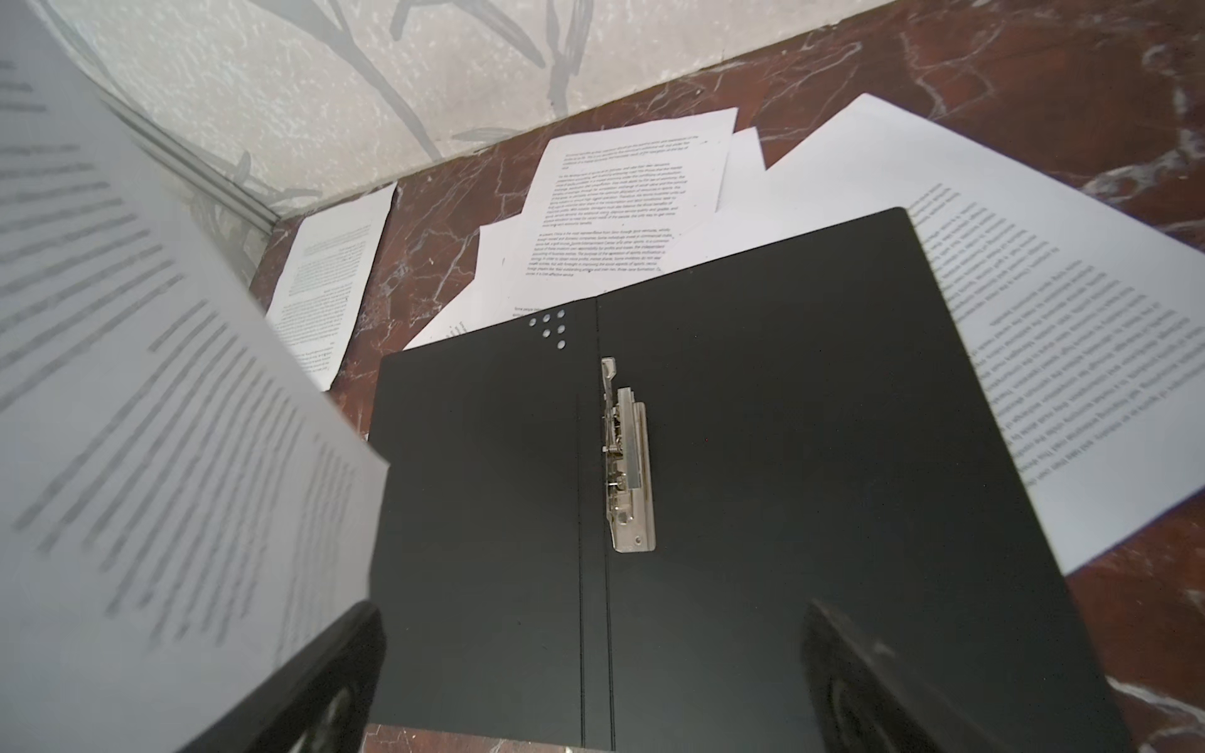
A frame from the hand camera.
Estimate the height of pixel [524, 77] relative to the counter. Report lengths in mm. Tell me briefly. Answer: It's 36 mm up.
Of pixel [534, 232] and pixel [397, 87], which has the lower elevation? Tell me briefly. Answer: It's pixel [534, 232].
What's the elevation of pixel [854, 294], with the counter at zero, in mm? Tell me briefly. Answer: It's 0 mm up.
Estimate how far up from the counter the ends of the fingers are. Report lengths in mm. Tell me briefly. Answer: I'd estimate 198 mm.
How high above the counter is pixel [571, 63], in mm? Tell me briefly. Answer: Its height is 31 mm.
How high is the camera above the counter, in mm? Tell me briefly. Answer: The camera is at 295 mm.
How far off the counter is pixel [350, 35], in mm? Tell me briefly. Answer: Its height is 141 mm.
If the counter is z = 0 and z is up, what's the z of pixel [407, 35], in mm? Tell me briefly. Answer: It's 118 mm up.
